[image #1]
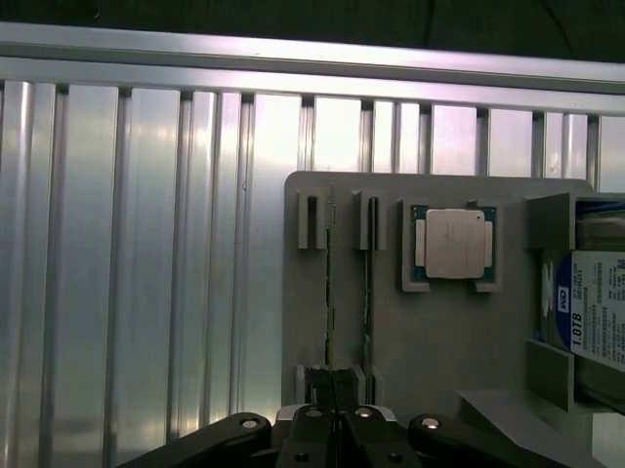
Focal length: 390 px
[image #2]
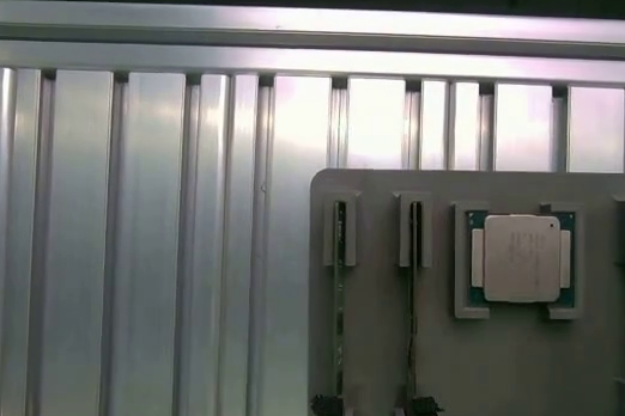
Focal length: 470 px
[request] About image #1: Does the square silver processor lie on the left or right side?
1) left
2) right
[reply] 2
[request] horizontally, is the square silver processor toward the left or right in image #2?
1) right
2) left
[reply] 1
